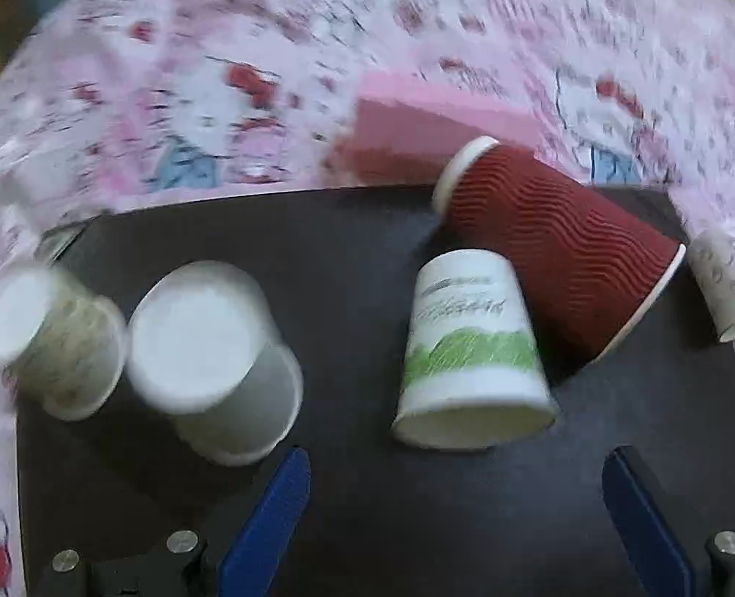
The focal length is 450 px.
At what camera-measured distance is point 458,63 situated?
0.356m

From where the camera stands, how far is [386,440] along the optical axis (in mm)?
221

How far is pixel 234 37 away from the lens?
35.2cm

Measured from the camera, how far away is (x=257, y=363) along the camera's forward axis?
0.155 metres

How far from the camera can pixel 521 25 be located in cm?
38.7

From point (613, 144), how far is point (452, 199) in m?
0.199

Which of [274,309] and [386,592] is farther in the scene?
[274,309]

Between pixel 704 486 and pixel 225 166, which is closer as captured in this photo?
pixel 704 486

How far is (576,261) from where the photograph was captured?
200 millimetres

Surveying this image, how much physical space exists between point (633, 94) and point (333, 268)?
1.117 feet

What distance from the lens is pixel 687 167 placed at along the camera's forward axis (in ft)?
1.051

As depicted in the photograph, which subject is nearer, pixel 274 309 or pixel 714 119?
pixel 274 309

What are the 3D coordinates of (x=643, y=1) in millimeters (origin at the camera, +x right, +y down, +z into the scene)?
(364, -443, 453)

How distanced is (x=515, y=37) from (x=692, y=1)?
0.493m

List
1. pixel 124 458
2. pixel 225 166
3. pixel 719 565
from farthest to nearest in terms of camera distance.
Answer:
pixel 225 166
pixel 124 458
pixel 719 565

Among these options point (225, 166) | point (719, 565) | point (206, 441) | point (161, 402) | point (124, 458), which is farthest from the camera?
point (225, 166)

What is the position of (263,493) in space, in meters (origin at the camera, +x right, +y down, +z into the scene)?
(-0.024, 0.041, 0.088)

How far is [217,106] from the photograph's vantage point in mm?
305

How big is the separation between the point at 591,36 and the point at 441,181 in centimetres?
32.7

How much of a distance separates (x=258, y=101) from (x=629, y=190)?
299mm

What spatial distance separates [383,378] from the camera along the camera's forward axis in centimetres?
23.6

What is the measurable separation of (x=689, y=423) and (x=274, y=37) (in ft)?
1.499

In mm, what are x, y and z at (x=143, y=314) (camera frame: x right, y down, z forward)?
(-85, 5, 155)
